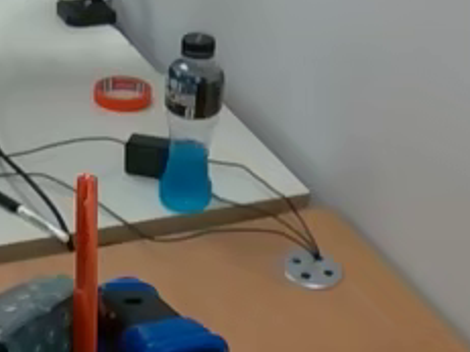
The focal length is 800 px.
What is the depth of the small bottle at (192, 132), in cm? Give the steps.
Real size ≈ 22.3 cm
Edges: (188, 213), (199, 34)
Apparent size = √((199 − 188)² + (213 − 34)²) = 179 px
Distance from the camera = focal length × real size ÷ apparent size = 800 × 22.3 ÷ 179 = 99.7 cm
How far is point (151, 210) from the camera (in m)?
1.011
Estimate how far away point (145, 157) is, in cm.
105.3
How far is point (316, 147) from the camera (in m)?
1.071
